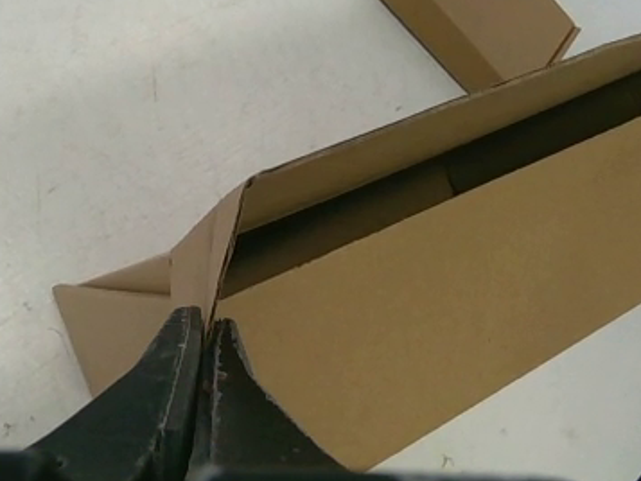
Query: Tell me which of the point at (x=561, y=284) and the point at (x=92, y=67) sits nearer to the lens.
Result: The point at (x=561, y=284) is in front.
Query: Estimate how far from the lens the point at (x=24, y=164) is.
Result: I'd say 13.2in.
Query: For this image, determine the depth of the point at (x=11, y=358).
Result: Depth: 12.5in.
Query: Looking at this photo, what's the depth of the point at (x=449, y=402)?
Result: It's 8.1in away.
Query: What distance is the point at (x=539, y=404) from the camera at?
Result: It's roughly 18.3in from the lens.
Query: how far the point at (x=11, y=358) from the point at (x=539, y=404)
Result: It's about 12.7in.
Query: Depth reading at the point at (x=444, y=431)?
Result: About 16.8in.
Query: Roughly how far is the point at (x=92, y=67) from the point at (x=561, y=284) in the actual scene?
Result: Roughly 10.1in.
